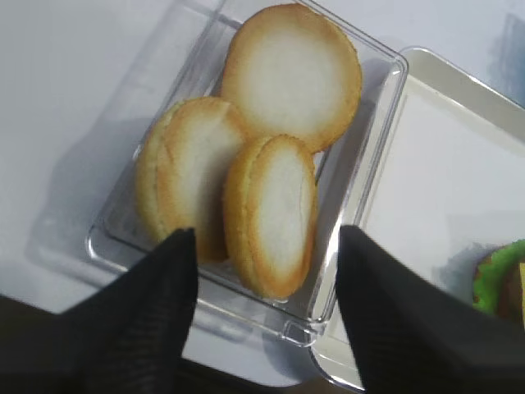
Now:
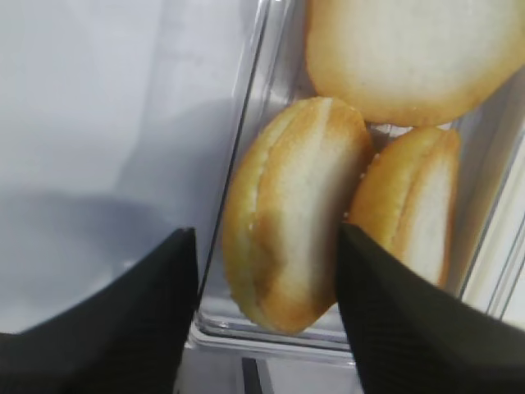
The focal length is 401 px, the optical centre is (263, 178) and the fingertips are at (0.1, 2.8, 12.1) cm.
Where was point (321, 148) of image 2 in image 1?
[219, 127]
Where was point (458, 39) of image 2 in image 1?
[311, 100]
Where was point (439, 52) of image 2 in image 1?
[300, 106]
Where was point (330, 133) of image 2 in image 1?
[226, 122]
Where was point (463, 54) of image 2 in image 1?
[314, 109]
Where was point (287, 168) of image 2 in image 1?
[194, 123]
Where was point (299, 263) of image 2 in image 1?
[189, 188]
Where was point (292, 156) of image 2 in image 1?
[199, 118]
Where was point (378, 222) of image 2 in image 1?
[241, 166]
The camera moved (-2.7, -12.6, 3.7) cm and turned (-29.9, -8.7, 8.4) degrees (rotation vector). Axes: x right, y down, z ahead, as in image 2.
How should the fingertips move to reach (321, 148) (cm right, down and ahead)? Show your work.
Same point in image 1: (219, 127)
Lens distortion: small
With the camera's turn undone = (219, 127) rotated by (29.9, 8.7, -8.4) degrees = (252, -119)
Parallax in y = -119 - 148 = -267 px
Pixels from centre = -119 - 178 = -297 px
Depth = (focal length * move down - pixels from centre * move ahead) / parallax = (401 * (-12.6) - (-297) * 3.7) / (-267) = (-5052.6 - (-1098.9)) / (-267) = -3953.7 / (-267) = 14.8 cm
Right of the camera = (x - centre x) * depth / focal length = (321 - 263) * 14.8 / 401 = 2.1 cm
Down from the camera = (y - centre y) * depth / focal length = (148 - 178) * 14.8 / 401 = -1.1 cm
From the fingertips = (right, down, depth) - fingertips = (2.1, -1.1, 14.8) - (0.1, 2.8, 12.1) = (2.0, -3.9, 2.7) cm
If I closed now, would that point be between the fingertips? no
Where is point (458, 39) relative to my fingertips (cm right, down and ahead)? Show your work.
Same point in image 1: (311, 100)
Lens distortion: small
With the camera's turn undone = (311, 100) rotated by (29.9, 8.7, -8.4) degrees = (366, -193)
Parallax in y = -193 - 39 = -232 px
Pixels from centre = -193 - 178 = -371 px
Depth = (focal length * move down - pixels from centre * move ahead) / parallax = (401 * (-12.6) - (-371) * 3.7) / (-232) = (-5052.6 - (-1372.7)) / (-232) = -3679.9 / (-232) = 15.9 cm
Right of the camera = (x - centre x) * depth / focal length = (458 - 263) * 15.9 / 401 = 7.7 cm
Down from the camera = (y - centre y) * depth / focal length = (39 - 178) * 15.9 / 401 = -5.5 cm
From the fingertips = (right, down, depth) - fingertips = (7.7, -5.5, 15.9) - (0.1, 2.8, 12.1) = (7.6, -8.3, 3.8) cm
If I closed now, would that point be between the fingertips? no
